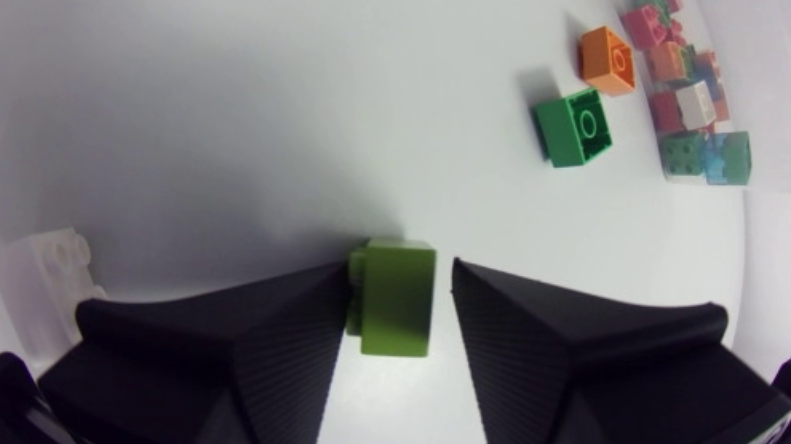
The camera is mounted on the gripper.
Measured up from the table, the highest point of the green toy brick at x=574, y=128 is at 2.2cm.
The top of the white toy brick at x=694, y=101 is 5.4cm above the table.
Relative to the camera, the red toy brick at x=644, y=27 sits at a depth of 21.5cm.
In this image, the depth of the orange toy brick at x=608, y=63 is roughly 17.3cm.
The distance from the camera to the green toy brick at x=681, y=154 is 22.5cm.
